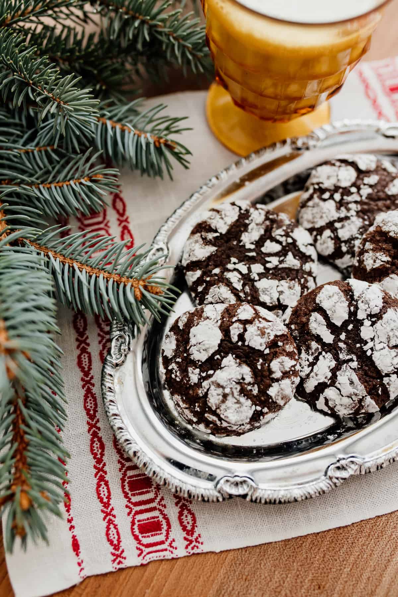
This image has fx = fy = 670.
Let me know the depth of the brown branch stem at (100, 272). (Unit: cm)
30.8 centimeters.
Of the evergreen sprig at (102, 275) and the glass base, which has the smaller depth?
The evergreen sprig.
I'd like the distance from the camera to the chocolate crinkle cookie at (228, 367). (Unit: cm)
31.4 centimeters.
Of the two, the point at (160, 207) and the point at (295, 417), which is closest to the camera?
The point at (295, 417).
